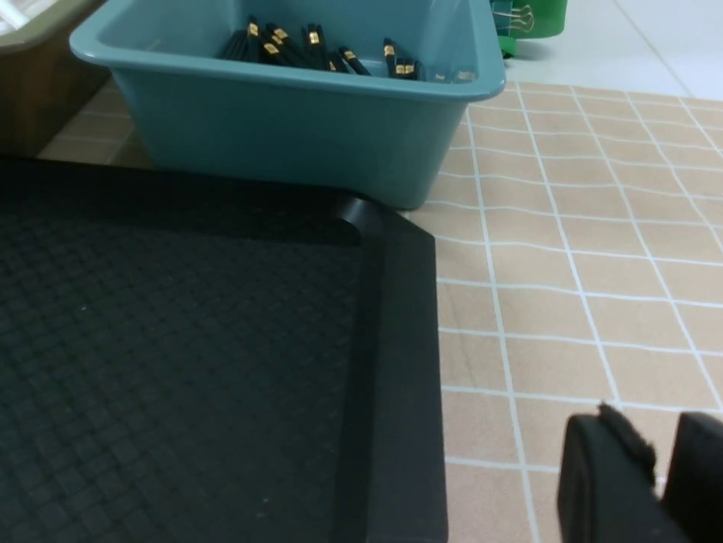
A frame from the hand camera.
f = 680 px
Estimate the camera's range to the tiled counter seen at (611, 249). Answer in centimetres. 43.2 cm
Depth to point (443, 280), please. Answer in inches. 15.6 in
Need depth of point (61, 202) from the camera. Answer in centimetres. 40.5 cm
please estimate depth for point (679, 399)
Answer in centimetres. 33.4 cm
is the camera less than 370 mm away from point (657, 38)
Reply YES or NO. NO
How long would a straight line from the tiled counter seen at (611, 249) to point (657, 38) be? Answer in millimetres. 466 mm
